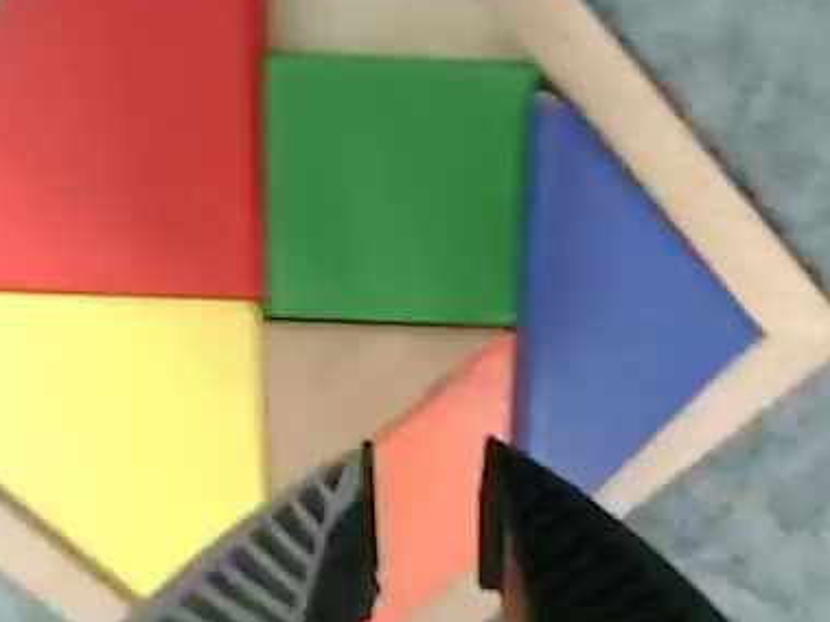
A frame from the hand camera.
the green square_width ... 3 cm.
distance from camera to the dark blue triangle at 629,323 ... 14 cm.
